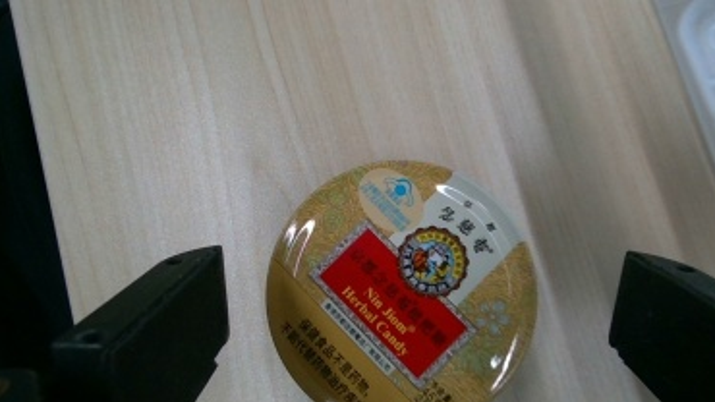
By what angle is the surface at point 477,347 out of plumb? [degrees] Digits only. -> 89
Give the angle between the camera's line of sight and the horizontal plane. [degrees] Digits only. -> 79
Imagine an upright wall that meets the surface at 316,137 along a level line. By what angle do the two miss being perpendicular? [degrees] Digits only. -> 0
